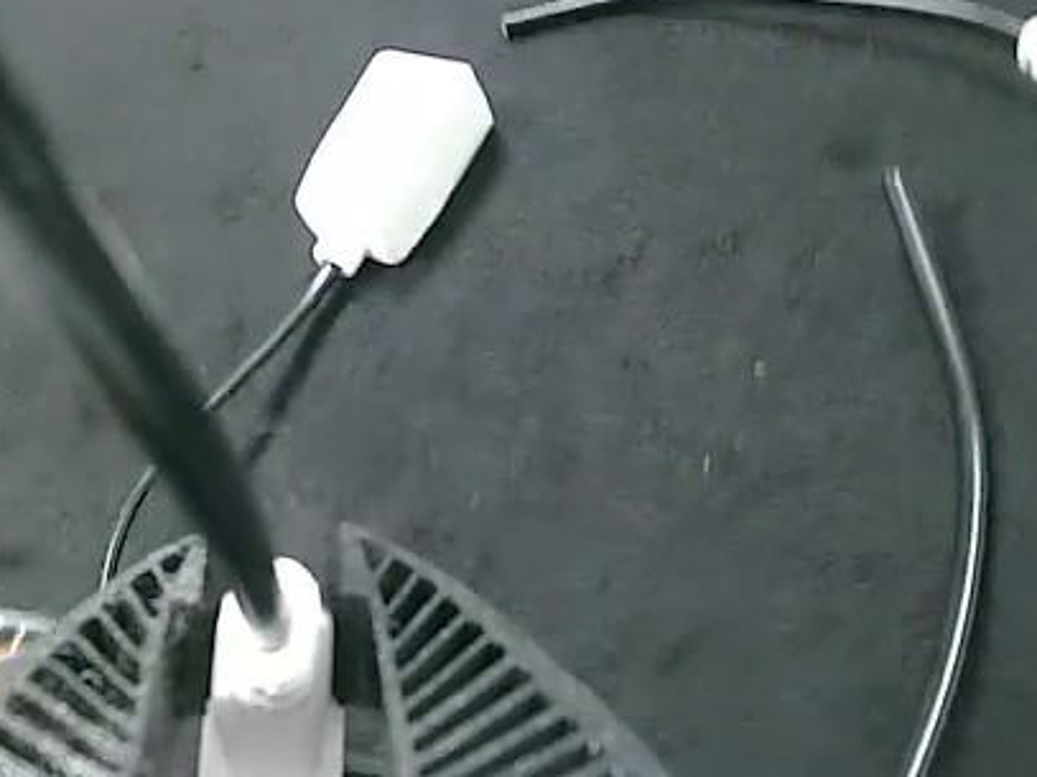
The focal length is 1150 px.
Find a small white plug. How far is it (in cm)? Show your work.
Location: (268, 727)
Edges: (210, 690), (332, 690)
Span in pixels = 332 - 210 = 122 px
Actual span ≈ 1.3 cm
Distance = focal length · actual span / span in pixels = 1150 · 1.3 / 122 = 12.3 cm
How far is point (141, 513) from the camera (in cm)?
28.4
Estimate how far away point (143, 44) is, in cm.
38.3
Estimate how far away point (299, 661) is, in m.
0.12
